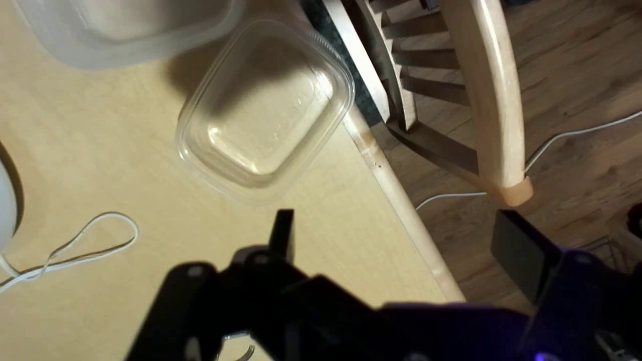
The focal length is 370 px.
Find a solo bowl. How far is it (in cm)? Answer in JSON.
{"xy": [266, 108], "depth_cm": 47.0}
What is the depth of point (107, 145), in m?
0.485
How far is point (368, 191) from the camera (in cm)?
51.5
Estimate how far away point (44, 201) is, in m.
0.510
